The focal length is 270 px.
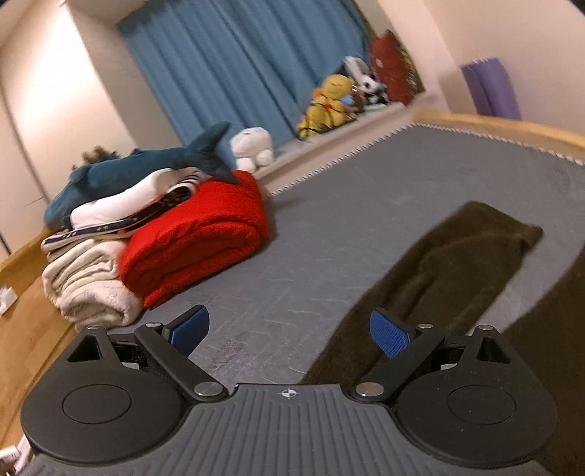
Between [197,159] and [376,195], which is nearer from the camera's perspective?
[376,195]

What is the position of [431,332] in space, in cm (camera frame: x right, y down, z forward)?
(4.9, 3.0, 8.3)

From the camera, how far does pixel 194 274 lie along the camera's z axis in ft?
3.362

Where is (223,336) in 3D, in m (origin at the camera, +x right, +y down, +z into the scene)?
(-0.173, 0.234, 0.661)

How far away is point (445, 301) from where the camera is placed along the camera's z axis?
39.5 cm

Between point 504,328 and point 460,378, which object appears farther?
point 504,328

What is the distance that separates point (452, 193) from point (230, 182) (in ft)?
2.756

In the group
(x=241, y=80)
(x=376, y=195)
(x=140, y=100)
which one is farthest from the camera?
(x=241, y=80)

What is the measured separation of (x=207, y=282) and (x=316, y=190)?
2.090 feet

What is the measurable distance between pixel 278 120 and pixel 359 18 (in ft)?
3.726

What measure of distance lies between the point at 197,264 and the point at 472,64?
1478mm

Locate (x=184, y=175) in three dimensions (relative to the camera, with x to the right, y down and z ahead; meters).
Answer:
(-0.489, -0.317, 1.166)

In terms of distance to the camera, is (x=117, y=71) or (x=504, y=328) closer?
(x=504, y=328)

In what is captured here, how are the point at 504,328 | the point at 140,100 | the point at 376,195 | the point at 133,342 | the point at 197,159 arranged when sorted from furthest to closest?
the point at 140,100, the point at 197,159, the point at 376,195, the point at 504,328, the point at 133,342

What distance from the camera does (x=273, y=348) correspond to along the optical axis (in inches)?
21.06

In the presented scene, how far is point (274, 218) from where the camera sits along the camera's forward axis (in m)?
1.227

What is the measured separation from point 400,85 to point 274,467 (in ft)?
5.282

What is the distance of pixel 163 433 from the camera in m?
0.040

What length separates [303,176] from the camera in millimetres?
1486

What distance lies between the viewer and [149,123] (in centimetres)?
161.3

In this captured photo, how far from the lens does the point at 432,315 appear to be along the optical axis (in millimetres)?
392

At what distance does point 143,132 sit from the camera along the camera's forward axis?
1.491 metres

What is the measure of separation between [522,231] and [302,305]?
0.500 m
